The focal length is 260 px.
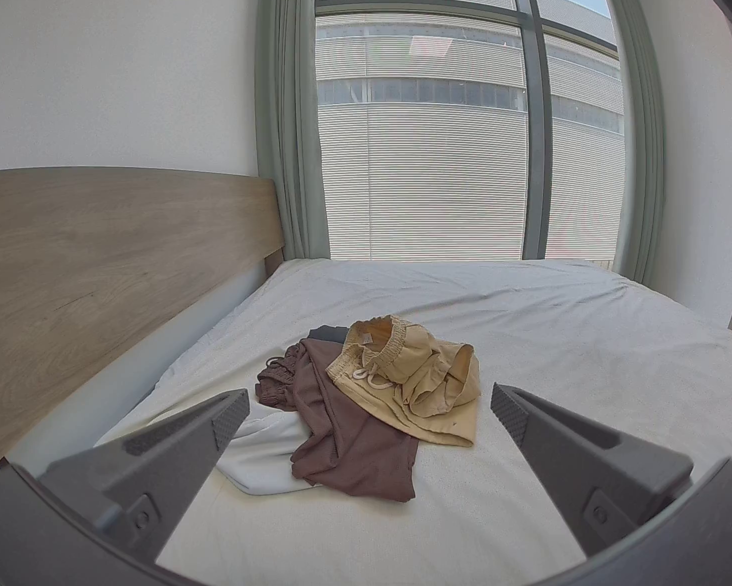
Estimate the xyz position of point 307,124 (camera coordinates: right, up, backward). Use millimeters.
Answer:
(-313, 882, -1176)

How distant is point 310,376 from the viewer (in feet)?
1.53

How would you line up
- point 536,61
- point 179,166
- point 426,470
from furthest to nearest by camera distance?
point 536,61, point 179,166, point 426,470

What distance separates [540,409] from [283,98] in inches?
61.50

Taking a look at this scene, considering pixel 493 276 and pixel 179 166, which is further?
pixel 493 276

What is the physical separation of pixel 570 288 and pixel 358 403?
1.10 metres

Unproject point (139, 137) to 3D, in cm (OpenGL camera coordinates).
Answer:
(-59.9, 38.7, -46.4)

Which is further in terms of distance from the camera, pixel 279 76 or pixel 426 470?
pixel 279 76

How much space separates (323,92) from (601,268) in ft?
6.59

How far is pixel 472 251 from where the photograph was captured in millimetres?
1621

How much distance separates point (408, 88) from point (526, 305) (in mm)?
1369

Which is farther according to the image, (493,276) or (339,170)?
(339,170)

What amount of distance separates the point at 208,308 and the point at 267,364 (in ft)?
1.37

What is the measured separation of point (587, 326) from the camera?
690 mm

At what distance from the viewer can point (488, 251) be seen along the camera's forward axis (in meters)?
1.62

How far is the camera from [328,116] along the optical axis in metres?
1.32

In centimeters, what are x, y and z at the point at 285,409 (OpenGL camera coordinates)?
(-13.3, -19.7, -40.9)

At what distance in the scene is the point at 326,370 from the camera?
474 millimetres

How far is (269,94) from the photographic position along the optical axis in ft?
3.64

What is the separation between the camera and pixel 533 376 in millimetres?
533

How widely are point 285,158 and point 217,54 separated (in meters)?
0.62

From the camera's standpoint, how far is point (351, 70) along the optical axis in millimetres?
1218

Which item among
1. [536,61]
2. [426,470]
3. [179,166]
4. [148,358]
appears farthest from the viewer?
[536,61]
